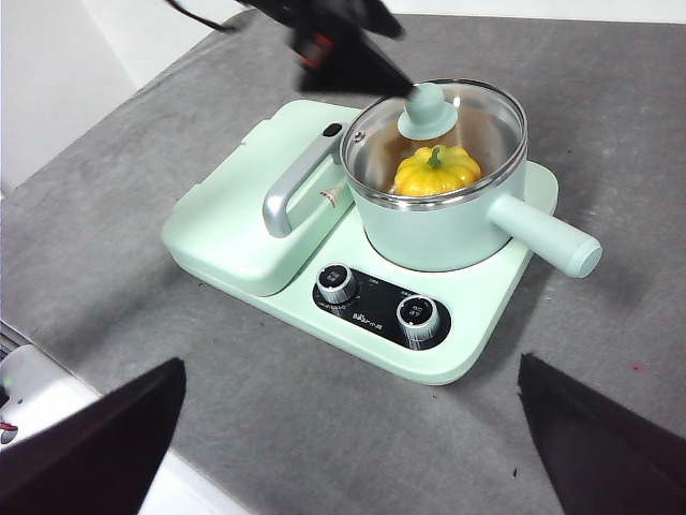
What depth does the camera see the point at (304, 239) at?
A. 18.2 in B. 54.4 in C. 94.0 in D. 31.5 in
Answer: A
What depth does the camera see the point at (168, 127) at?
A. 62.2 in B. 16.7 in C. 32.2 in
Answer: C
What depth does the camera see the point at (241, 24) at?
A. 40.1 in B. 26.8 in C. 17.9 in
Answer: A
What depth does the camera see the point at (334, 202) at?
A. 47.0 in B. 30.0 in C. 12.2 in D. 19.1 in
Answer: D
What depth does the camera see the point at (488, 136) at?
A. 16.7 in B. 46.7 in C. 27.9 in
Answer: A
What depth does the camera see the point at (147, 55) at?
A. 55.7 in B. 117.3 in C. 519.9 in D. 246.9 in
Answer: A
